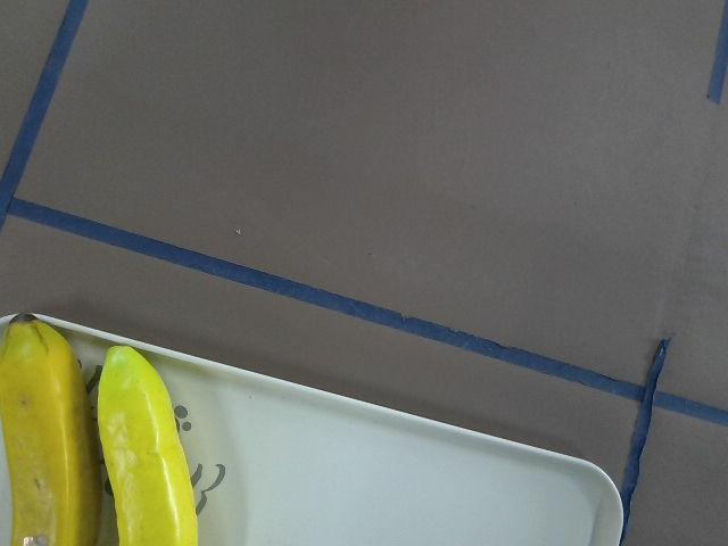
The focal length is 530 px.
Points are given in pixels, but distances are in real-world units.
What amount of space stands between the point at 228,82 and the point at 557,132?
0.209 m

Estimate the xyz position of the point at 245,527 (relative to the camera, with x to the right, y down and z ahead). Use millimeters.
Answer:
(-67, 140, 295)

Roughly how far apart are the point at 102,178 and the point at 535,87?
27.1 centimetres

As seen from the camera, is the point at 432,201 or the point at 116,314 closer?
the point at 116,314

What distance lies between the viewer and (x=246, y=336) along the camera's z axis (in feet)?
1.002

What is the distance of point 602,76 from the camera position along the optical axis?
0.350 metres

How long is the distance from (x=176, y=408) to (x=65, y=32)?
0.227m

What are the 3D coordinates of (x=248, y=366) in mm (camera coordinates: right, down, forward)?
(-67, 52, 304)

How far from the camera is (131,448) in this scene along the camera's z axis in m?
0.262

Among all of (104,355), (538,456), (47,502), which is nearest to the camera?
(47,502)

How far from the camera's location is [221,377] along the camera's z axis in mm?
299

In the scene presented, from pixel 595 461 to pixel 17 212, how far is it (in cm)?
37.0

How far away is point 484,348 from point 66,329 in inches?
9.38

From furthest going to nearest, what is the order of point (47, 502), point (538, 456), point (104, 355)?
1. point (538, 456)
2. point (104, 355)
3. point (47, 502)

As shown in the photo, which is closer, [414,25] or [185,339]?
[185,339]

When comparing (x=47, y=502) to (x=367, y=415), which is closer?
(x=47, y=502)

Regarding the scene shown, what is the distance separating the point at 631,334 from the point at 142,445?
294mm

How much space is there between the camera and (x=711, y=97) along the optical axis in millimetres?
360

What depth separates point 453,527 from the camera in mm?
310

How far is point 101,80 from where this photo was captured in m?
0.306

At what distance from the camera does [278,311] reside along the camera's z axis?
1.014 feet

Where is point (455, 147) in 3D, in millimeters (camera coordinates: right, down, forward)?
(57, -81, 332)

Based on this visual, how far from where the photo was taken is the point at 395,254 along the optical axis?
0.321 metres
